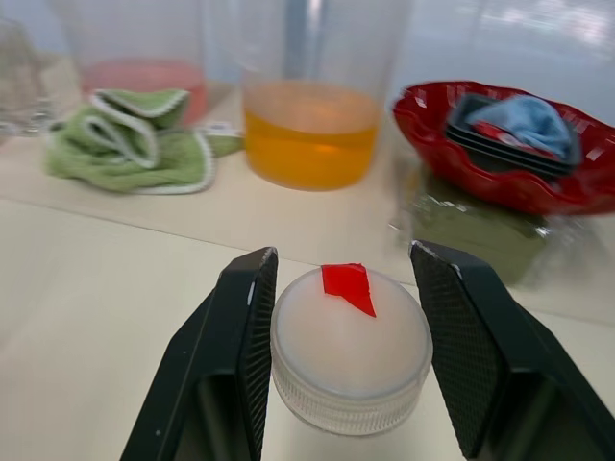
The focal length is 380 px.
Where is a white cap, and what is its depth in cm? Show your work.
Pixel: (351, 349)
Opposite edges: (352, 264), (352, 435)
Apparent size = 435 - 264 = 171 px
Real size ≈ 3.6 cm
Distance from the camera = focal length × real size / apparent size = 380 × 3.6 / 171 = 8.0 cm
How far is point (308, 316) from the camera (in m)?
0.08
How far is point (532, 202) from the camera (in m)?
0.28
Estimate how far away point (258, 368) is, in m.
0.07
